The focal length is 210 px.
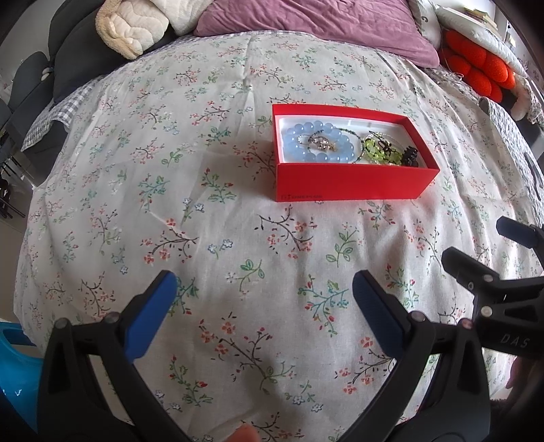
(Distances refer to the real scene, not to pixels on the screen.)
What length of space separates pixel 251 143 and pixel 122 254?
198 millimetres

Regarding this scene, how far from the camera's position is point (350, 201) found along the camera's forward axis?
20.7cm

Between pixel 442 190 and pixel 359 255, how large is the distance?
0.174 metres

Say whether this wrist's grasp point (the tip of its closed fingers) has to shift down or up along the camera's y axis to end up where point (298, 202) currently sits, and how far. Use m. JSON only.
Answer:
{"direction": "up", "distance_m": 0.047}

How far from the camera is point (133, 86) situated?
346 mm

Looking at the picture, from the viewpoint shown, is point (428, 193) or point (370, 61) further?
point (370, 61)

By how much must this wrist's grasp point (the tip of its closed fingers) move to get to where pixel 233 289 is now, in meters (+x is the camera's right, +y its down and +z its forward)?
(-0.025, 0.029, 0.038)

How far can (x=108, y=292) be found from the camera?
15.8cm

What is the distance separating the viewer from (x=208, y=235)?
19.1 centimetres

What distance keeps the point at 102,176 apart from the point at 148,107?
0.153 m

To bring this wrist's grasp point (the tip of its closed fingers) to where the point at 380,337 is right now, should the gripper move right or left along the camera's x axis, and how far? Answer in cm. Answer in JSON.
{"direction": "right", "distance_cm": 5.2}

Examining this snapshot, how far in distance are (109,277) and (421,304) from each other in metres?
0.316

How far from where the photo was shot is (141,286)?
165 millimetres

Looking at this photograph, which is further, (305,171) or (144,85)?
(144,85)

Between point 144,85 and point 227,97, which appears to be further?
point 144,85

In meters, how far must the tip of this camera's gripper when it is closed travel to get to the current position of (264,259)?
0.053

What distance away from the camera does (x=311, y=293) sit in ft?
0.547

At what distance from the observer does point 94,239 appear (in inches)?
7.49

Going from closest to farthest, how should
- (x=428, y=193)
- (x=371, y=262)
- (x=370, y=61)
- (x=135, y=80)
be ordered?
(x=371, y=262) < (x=428, y=193) < (x=370, y=61) < (x=135, y=80)

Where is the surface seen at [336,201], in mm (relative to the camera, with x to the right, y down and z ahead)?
(77, -14, 208)

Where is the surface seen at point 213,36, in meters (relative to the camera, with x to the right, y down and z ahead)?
(-0.139, -0.499, 0.419)

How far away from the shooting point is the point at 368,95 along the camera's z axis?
0.972 ft

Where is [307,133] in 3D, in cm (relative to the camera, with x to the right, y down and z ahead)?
(4.7, -8.5, 20.7)

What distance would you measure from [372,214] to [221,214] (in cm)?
15.3

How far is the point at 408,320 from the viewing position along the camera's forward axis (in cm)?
5.9

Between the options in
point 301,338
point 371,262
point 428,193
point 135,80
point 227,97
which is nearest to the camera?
point 301,338

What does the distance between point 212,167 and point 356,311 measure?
0.690 ft
